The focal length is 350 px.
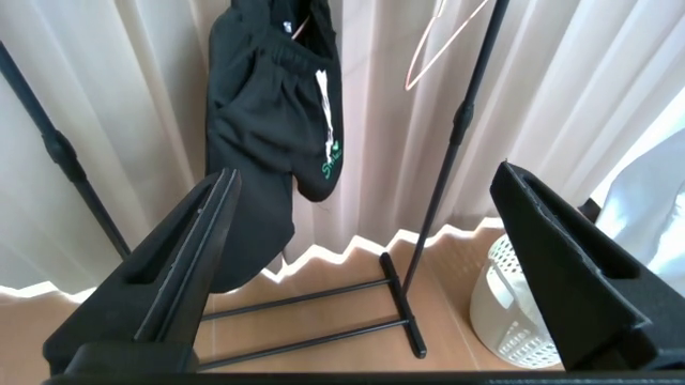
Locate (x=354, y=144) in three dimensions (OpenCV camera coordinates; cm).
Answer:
(4.7, -14.1, 105.7)

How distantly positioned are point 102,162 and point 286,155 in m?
0.595

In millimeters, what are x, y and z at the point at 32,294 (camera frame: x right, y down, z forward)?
(-1118, 378, 1271)

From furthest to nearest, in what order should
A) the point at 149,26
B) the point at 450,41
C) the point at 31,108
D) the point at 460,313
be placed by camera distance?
1. the point at 460,313
2. the point at 450,41
3. the point at 149,26
4. the point at 31,108

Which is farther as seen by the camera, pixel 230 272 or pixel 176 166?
pixel 176 166

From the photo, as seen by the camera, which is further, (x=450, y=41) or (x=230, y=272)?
(x=450, y=41)

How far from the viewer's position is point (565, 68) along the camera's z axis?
38.66 inches

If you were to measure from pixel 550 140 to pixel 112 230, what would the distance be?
4.343 ft

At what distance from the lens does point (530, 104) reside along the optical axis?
3.450ft

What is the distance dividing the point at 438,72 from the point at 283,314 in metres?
0.950

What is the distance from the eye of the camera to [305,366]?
113.8 cm

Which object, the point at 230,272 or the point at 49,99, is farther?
the point at 49,99

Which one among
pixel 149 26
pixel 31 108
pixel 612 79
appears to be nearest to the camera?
pixel 31 108

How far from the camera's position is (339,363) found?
1.151 meters

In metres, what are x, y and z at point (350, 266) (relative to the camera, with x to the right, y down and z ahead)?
(0.046, 0.302, 1.412)

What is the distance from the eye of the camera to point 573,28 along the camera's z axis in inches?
35.08

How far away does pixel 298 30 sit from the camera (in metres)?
0.576

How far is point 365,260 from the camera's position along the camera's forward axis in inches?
56.52

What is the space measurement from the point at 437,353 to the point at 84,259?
1212mm

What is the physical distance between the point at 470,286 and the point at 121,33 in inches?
53.35

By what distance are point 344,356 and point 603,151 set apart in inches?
48.84

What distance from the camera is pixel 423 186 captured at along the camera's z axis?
1.290m

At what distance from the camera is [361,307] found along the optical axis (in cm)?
129.0
